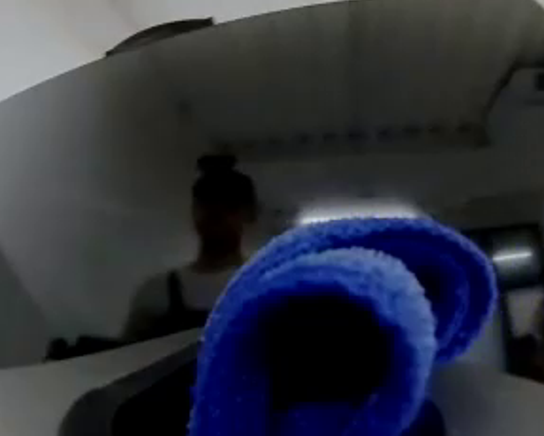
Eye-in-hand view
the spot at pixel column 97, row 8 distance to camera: 106cm
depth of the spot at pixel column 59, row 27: 87cm
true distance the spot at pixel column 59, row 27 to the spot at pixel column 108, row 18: 39cm
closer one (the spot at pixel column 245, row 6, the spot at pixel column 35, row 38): the spot at pixel column 35, row 38
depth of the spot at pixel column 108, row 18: 116cm
